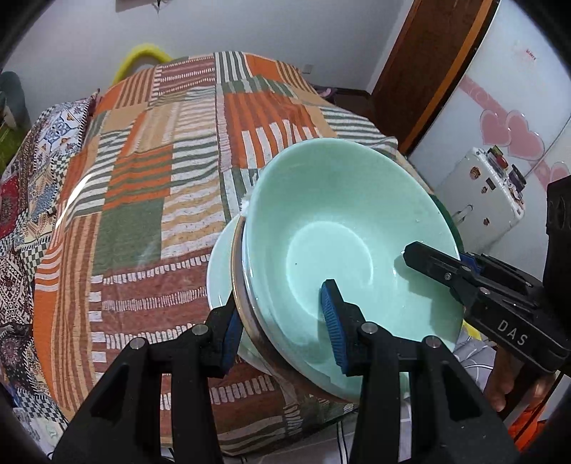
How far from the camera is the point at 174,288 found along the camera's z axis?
0.672 feet

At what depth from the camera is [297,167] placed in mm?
122

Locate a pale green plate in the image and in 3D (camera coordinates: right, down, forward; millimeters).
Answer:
(217,278), at (-62, 43, 189)

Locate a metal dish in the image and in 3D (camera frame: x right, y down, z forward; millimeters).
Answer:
[238,286], at (-20, 23, 89)

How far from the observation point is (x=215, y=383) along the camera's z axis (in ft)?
0.517

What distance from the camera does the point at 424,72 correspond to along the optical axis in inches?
49.68

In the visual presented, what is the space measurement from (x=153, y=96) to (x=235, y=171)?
48.7 cm

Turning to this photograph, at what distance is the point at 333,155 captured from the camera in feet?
0.432

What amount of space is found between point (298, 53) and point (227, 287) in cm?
185.0

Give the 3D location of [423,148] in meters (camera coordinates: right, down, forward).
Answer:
(0.910, -0.546, 1.182)

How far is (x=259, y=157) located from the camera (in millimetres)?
297

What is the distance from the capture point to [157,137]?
0.329 meters

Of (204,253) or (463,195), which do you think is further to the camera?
(463,195)

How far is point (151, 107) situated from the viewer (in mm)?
400

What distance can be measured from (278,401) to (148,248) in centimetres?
21.6

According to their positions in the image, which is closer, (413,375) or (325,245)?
(413,375)

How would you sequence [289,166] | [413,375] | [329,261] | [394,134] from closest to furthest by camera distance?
[413,375] → [289,166] → [329,261] → [394,134]

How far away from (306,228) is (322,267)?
1.07 inches

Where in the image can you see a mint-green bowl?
(338, 221)

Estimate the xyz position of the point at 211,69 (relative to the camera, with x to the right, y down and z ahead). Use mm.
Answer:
(-235, -503, 519)
